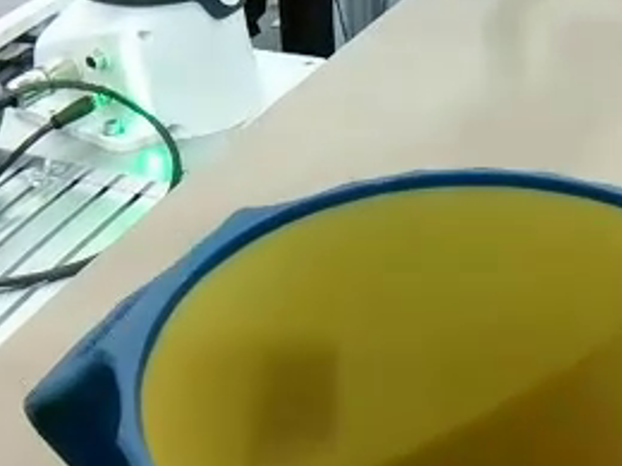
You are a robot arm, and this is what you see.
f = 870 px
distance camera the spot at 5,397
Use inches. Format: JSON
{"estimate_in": 10.5}
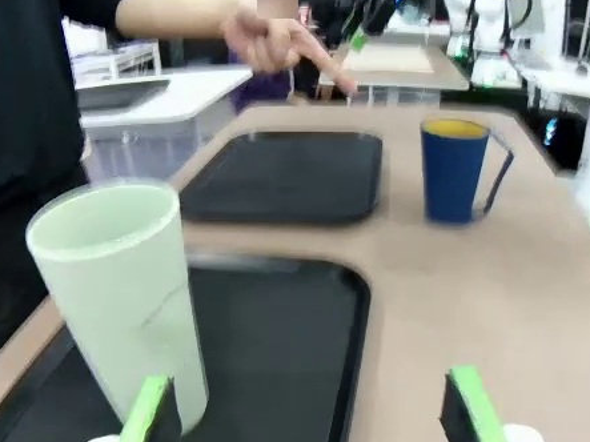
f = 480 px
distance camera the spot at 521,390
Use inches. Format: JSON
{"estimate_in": 12.5}
